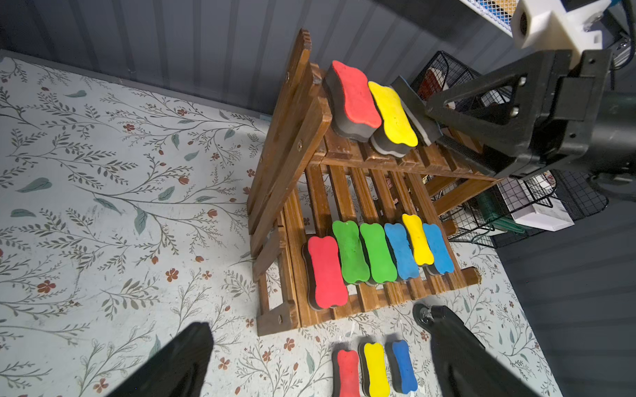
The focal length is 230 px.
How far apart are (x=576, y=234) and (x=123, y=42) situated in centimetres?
106.4

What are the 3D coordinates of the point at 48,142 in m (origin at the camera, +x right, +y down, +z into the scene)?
(-0.396, -0.078, 0.343)

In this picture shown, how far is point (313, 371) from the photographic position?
34.6cm

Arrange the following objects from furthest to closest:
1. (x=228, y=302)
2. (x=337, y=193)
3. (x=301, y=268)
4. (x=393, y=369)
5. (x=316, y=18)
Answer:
(x=316, y=18)
(x=393, y=369)
(x=228, y=302)
(x=337, y=193)
(x=301, y=268)

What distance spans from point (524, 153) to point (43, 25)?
676mm

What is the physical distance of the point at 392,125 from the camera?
0.197 metres

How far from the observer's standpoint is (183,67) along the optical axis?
18.32 inches

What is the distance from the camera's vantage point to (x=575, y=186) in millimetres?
580

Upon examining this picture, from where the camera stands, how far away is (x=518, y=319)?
1.940 feet

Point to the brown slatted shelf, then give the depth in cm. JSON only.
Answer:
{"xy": [345, 194], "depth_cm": 32.5}

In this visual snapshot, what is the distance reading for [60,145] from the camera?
0.347 m

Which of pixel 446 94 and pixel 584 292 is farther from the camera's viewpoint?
pixel 584 292

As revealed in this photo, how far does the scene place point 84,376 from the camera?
25.6 cm

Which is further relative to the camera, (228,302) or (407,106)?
(228,302)

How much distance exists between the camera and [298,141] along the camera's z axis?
19.2 cm

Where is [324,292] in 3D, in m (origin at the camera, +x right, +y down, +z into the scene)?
(0.006, 0.087, 0.230)

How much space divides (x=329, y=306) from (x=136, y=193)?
338 millimetres

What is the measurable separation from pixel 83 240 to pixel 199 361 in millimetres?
347
